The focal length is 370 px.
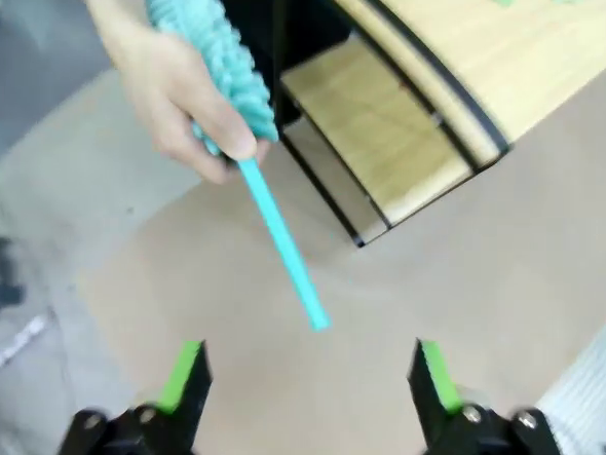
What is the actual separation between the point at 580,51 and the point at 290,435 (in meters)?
0.549

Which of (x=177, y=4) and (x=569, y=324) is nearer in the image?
(x=177, y=4)

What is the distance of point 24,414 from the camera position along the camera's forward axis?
1.205m

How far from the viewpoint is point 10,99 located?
1.487m

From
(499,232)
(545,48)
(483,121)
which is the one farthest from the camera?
(499,232)

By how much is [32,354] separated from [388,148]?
1691 mm

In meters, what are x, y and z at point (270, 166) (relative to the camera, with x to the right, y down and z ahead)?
(-0.047, -0.087, 0.533)

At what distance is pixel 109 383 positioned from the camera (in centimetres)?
127.4

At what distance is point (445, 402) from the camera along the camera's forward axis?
3.97 inches

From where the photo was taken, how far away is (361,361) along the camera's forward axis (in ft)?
1.596

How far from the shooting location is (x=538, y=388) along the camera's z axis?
486mm

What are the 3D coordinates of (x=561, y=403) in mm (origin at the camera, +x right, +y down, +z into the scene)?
(573, 383, 618)

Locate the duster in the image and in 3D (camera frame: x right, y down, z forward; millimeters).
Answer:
(219, 60), at (-56, -113, 231)

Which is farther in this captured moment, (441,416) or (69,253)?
(69,253)

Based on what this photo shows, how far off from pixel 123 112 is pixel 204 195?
50.44 inches

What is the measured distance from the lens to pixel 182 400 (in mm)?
102

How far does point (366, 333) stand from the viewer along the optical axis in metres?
0.494

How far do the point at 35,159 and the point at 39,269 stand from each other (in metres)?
0.537
